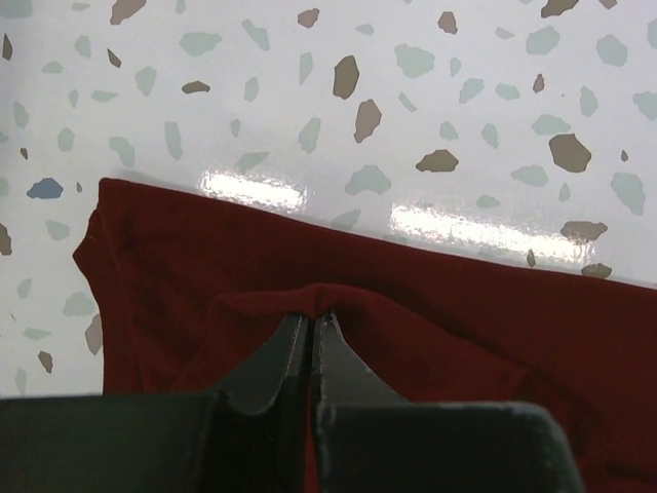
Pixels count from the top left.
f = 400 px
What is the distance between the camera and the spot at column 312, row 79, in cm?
19.4 centimeters
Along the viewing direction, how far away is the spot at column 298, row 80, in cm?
19.4 centimeters
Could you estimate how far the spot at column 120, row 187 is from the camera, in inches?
7.6 inches
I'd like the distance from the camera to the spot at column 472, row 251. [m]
0.194 meters
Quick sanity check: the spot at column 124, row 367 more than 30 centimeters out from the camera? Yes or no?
no
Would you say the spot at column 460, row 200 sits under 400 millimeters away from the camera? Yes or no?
yes
